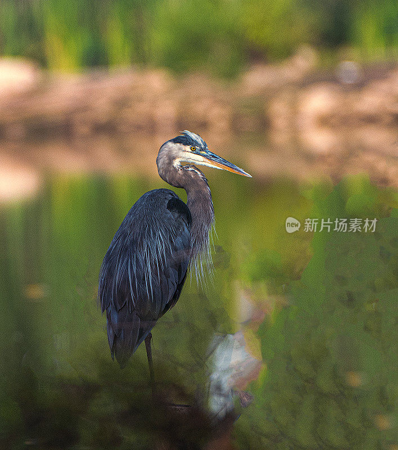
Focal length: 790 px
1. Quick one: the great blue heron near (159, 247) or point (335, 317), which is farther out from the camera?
great blue heron near (159, 247)
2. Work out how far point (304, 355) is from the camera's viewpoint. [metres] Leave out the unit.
1.53
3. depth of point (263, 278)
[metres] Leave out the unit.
1.67
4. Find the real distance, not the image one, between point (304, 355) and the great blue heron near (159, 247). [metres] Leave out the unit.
0.55
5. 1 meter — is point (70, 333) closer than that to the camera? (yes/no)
No.
